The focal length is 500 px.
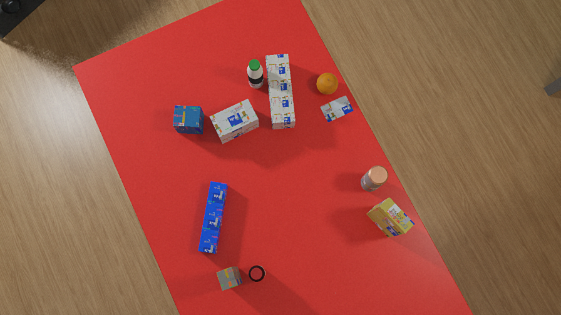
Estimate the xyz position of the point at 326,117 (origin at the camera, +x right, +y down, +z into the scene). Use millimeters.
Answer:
(137, -120, 1487)

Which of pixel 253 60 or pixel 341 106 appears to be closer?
pixel 253 60

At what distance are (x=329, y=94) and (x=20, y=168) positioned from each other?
165.4 cm

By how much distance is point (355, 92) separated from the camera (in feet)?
8.06

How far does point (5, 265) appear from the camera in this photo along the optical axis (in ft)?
7.45

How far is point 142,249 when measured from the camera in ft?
7.51

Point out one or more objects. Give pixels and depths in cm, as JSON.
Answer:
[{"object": "can", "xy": [374, 178], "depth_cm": 131.4}, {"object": "box", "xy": [390, 218], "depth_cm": 124.1}, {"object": "bottle", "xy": [257, 273], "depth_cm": 130.3}, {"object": "card", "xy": [337, 109], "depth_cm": 149.2}]

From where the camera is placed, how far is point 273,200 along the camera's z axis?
143.3 cm

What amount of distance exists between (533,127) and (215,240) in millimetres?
1801

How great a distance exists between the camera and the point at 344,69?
2483mm

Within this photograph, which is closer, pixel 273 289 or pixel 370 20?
pixel 273 289

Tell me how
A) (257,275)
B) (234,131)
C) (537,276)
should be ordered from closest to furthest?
1. (257,275)
2. (234,131)
3. (537,276)

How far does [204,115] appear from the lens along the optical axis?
1.48 meters

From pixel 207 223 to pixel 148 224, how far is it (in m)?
0.18

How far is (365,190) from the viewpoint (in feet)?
4.71

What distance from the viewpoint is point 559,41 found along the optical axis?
2.52m

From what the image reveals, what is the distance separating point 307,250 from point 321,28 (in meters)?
1.46

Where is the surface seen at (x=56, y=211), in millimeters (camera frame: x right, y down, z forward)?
(-1042, 251, 2323)
